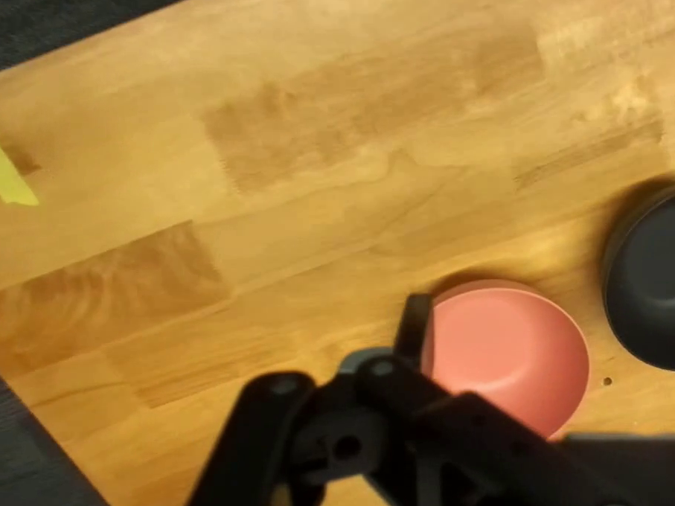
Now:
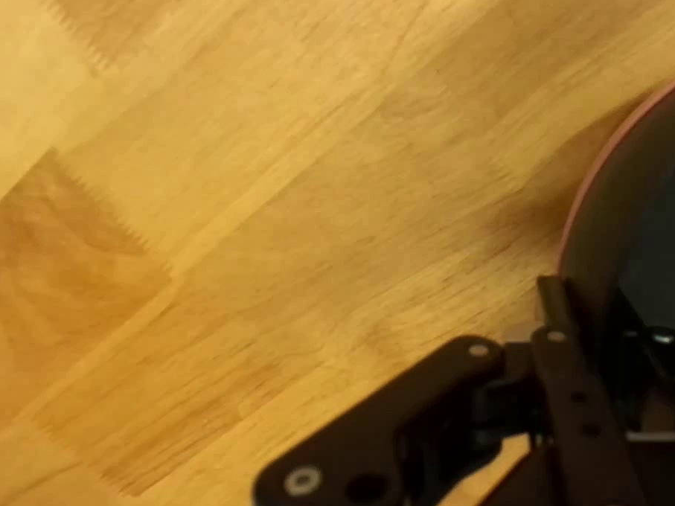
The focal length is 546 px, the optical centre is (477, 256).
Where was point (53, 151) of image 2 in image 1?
[189, 221]
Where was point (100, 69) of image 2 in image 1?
[234, 193]
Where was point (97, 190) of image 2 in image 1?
[206, 245]
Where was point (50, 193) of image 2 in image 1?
[178, 240]
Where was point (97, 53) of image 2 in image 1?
[236, 186]
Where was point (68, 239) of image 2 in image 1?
[177, 263]
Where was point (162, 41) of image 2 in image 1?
[273, 190]
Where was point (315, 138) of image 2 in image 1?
[334, 252]
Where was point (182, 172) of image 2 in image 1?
[258, 249]
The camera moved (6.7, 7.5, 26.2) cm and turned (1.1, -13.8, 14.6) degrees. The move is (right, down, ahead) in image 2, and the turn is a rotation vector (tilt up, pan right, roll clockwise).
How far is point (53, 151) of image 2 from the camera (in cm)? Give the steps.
Match in image 1: (189, 221)
Lens distortion: small
With the camera's turn undone = (189, 221) rotated by (-1.1, 13.8, -14.6) degrees = (341, 285)
Disparity in x = 341 - 53 = 288 px
Pixels from centre = 341 - 477 = -136 px
Depth = (focal length * move right - pixels from centre * move ahead) / disparity = (546 * 6.7 - (-136) * 26.2) / 288 = (3658.2 - (-3563.2)) / 288 = 7221.4 / 288 = 25.1 cm
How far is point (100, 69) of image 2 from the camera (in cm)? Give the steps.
Match in image 1: (234, 193)
Lens distortion: small
With the camera's turn undone = (234, 193) rotated by (-1.1, 13.8, -14.6) degrees = (372, 250)
Disparity in x = 372 - 100 = 272 px
Pixels from centre = 372 - 477 = -105 px
Depth = (focal length * move right - pixels from centre * move ahead) / disparity = (546 * 6.7 - (-105) * 26.2) / 272 = (3658.2 - (-2751)) / 272 = 6409.2 / 272 = 23.6 cm
